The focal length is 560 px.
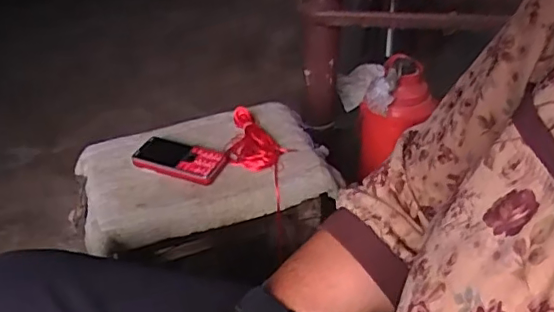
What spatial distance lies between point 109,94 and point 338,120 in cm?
64.7

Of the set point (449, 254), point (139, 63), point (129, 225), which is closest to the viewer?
point (449, 254)

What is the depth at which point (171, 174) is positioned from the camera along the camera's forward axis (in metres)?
0.729

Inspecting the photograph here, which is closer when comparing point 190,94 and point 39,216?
point 39,216

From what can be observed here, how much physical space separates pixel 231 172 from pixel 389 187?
375 millimetres

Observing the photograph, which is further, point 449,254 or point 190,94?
point 190,94

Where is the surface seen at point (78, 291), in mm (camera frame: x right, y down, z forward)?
(-158, 108, 448)

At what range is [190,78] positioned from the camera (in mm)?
1470

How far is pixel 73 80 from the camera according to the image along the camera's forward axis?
146.5 cm

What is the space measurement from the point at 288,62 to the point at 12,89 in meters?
0.733

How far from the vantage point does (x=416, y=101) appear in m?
0.907

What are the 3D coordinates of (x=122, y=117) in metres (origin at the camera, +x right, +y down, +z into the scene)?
(-0.408, -0.102, 1.483)

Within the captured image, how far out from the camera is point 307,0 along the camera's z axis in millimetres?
966

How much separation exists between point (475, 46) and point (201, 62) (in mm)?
750

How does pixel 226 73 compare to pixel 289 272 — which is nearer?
pixel 289 272

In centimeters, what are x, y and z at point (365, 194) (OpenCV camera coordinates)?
(6.2, 2.7, 39.4)

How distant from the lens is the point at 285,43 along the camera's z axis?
154.3 centimetres

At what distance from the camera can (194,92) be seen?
1.503 metres

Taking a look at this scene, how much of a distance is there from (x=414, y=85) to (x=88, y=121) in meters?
0.940

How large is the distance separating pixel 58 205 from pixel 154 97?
41.0 cm

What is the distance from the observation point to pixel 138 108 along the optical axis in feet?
4.828

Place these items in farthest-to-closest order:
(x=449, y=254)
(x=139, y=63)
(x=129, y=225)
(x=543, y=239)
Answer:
(x=139, y=63)
(x=129, y=225)
(x=449, y=254)
(x=543, y=239)

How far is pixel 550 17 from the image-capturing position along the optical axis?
25.6cm
